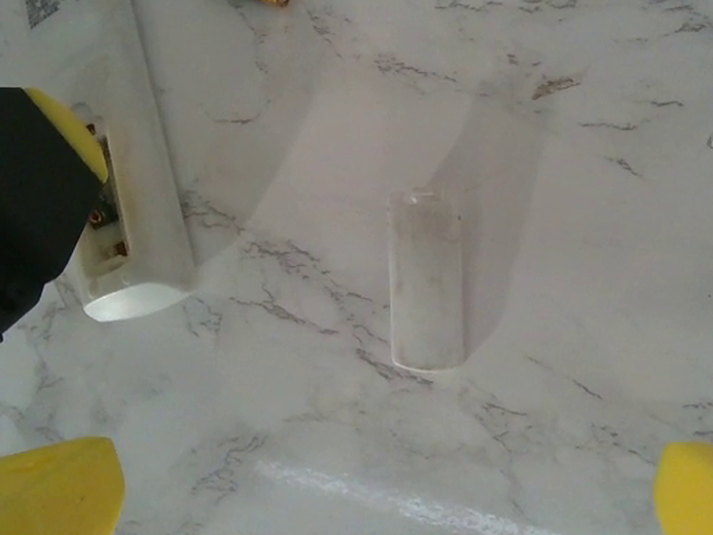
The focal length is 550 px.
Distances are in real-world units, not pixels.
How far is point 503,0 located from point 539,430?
141 mm

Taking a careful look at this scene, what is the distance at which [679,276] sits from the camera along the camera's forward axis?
0.515 feet

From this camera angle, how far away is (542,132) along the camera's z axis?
172 mm

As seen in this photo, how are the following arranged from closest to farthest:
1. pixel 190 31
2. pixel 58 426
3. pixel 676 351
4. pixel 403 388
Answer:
pixel 676 351
pixel 403 388
pixel 190 31
pixel 58 426

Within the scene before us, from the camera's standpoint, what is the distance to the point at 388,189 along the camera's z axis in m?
0.192

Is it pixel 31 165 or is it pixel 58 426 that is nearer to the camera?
pixel 31 165

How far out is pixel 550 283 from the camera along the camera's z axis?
171 mm

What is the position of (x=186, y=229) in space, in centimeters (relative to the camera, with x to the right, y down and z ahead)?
(-6.9, -1.6, 22.6)

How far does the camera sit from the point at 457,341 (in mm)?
180

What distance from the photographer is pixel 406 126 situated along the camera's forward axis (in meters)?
0.189

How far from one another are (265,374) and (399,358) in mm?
57

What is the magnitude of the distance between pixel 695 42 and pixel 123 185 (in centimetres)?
20.0

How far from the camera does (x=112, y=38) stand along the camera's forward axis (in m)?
0.218

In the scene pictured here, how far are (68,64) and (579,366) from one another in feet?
0.738

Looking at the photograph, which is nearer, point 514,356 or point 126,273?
point 514,356

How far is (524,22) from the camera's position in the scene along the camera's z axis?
0.173 meters

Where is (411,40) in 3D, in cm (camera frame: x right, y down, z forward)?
(1.9, -7.9, 18.8)

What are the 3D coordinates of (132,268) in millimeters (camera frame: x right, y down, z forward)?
(-83, 0, 206)

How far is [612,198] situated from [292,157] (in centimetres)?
11.3

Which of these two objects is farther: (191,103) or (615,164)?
(191,103)

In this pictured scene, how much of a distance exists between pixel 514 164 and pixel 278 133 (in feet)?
0.293

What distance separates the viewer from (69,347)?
0.251 metres

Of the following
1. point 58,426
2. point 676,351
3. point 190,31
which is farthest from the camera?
point 58,426
